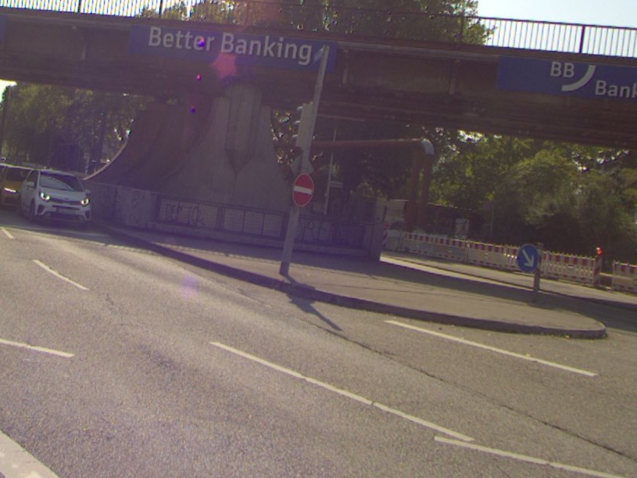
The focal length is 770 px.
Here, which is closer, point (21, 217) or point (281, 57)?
point (21, 217)

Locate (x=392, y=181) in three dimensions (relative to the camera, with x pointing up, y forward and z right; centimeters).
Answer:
(370, 5250, 472)

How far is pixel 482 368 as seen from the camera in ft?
30.1

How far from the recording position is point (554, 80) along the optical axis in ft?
74.6

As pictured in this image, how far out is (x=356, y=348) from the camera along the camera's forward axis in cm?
920

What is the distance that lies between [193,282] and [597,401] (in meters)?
6.69

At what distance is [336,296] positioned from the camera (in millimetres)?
12931

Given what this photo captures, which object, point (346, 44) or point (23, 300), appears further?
point (346, 44)

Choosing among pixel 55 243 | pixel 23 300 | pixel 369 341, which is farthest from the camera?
pixel 55 243

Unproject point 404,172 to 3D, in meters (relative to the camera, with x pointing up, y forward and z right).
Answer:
(4.17, 51.36, 5.33)

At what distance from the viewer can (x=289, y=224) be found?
21.4 meters

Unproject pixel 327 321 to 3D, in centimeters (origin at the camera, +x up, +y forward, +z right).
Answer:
(-109, 1100, 9)

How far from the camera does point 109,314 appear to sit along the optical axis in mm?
8609

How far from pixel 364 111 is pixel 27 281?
71.2ft

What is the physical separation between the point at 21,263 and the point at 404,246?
3060 centimetres

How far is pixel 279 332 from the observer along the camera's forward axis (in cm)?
931

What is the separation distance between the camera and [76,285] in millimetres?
10517

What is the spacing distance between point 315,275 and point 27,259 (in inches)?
220

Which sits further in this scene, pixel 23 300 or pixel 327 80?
pixel 327 80

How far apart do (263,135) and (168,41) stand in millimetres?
4222

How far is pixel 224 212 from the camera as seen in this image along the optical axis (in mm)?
24568

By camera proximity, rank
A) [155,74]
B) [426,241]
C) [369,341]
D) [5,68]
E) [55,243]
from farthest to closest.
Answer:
[426,241]
[5,68]
[155,74]
[55,243]
[369,341]

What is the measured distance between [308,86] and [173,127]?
17.1ft
